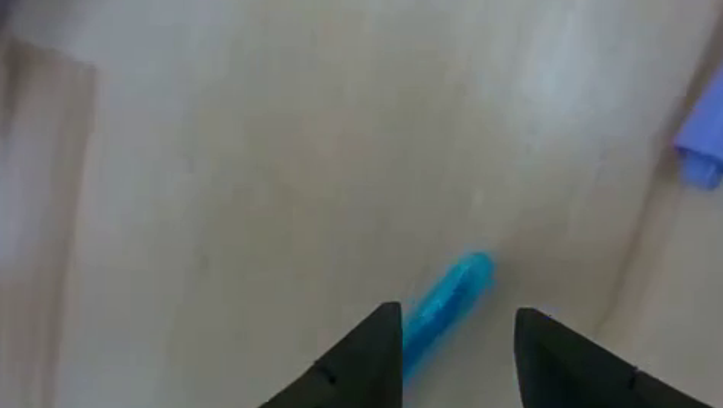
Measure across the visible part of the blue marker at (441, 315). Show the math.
True size ≈ 1.1 cm
Endpoints: (421, 298), (453, 326)
Size in the image = √((453 − 421)² + (326 − 298)²) = 43 px
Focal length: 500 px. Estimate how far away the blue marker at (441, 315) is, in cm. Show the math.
Distance from the camera = focal length × true size / size in the image = 500 × 1.1 / 43 = 12.8 cm
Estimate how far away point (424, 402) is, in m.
0.138
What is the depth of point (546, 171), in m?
0.121
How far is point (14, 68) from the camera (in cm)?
12.1
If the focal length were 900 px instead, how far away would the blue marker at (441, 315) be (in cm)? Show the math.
Distance from the camera = focal length × true size / size in the image = 900 × 1.1 / 43 = 23.0 cm
